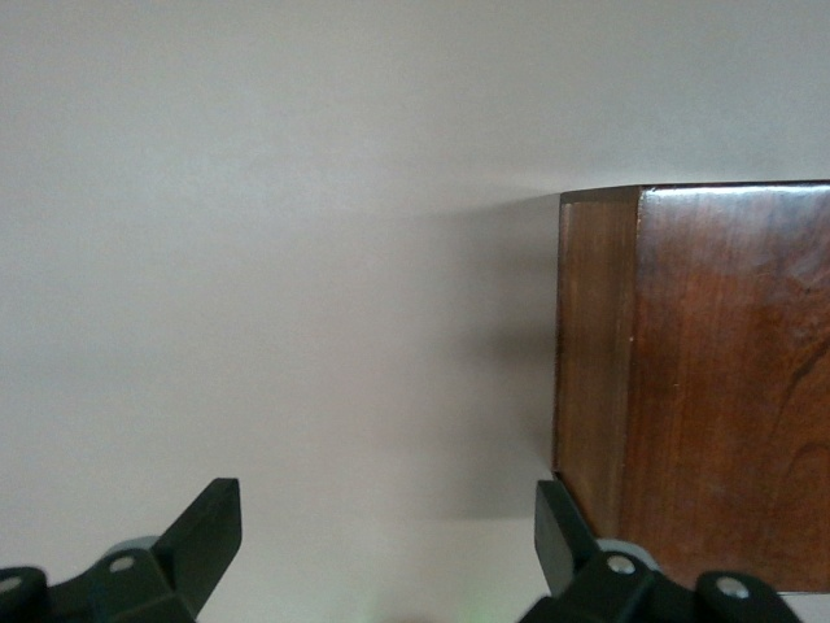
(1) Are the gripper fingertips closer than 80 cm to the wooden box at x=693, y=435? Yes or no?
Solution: yes
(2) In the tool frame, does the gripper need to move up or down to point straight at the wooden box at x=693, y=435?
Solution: down
